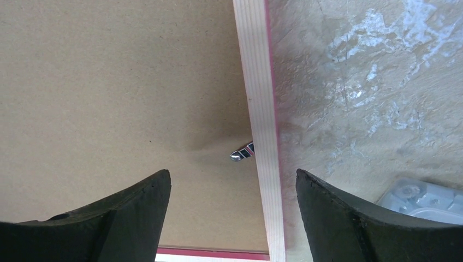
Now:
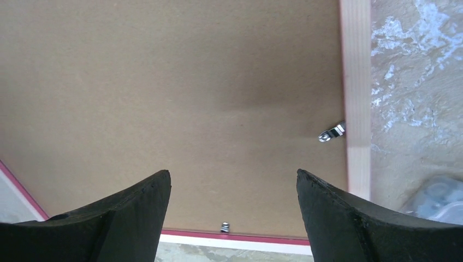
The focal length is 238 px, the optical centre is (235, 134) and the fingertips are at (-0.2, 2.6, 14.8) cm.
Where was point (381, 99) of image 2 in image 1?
[364, 102]
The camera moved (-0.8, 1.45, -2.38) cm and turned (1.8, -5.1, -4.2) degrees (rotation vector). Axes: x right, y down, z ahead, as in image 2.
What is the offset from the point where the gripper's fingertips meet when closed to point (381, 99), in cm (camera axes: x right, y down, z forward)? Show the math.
Match in image 1: (364, 102)
Lens distortion: small
Without the rotation = (364, 102) rotated by (-1.8, 5.1, 4.2) degrees = (394, 119)
Parallax in y = 119 - 99 = 20 px
Pixels from centre = 119 - 134 = -15 px
Depth = (focal length * move down - pixels from centre * move ahead) / parallax = (238 * 1.45 - (-15) * (-2.38)) / 20 = (345.1 - 35.7) / 20 = 309.4 / 20 = 15.5 cm
Right of the camera ≈ 9.7 cm
Down from the camera ≈ -2.3 cm
From the fingertips = (right, down, depth) - fingertips = (9.7, -2.3, 15.5) - (-0.2, 2.6, 14.8) = (9.9, -4.9, 0.7) cm
Would the fingertips close on that exact spot? no
